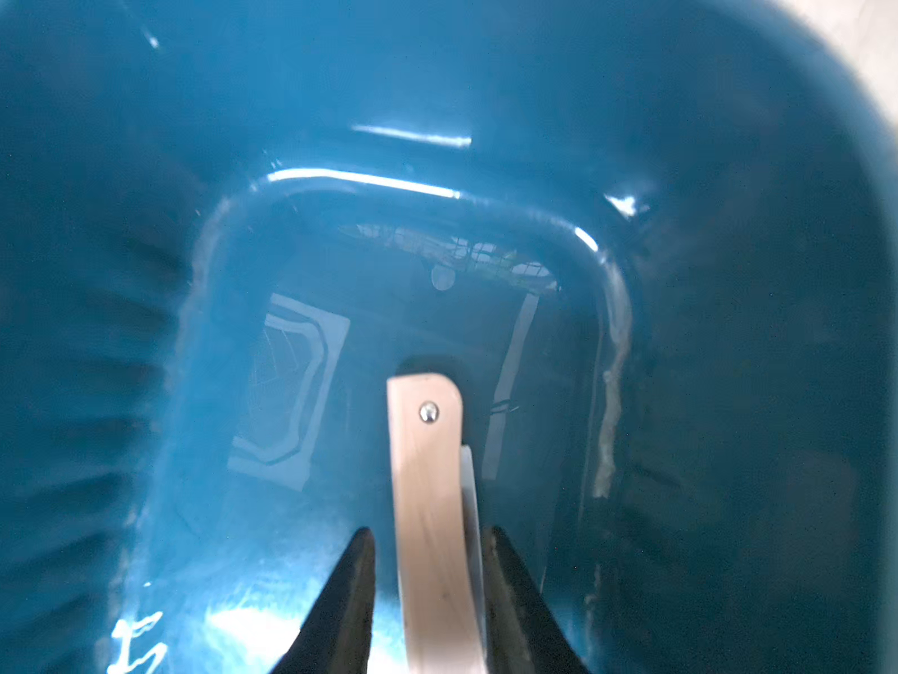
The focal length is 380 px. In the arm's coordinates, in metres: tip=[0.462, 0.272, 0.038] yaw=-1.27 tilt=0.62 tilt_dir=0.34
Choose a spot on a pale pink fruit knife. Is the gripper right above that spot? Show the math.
Pale pink fruit knife: pixel (427, 495)
Spot straight below the gripper: (426, 552)
Gap right in the image ≈ 0.001 m
Gap up in the image ≈ 0.016 m
Image right, in the arm's axes = (cos(yaw), sin(yaw)) = (cos(-1.27), sin(-1.27)) = (0.296, -0.955)
Image up, in the arm's axes = (-sin(yaw), cos(yaw)) = (0.955, 0.296)
Move = gap right · image right + gap up · image up = 0.001 · (0.296, -0.955) + 0.016 · (0.955, 0.296) = (0.016, 0.004) m
New position = tip + move = (0.462, 0.272) + (0.016, 0.004) = (0.478, 0.276) m
Length of the move = √(0.016² + 0.004²) = 0.016 m
Lined up (within 0.02 m)? 0.016 < 0.02, so yes
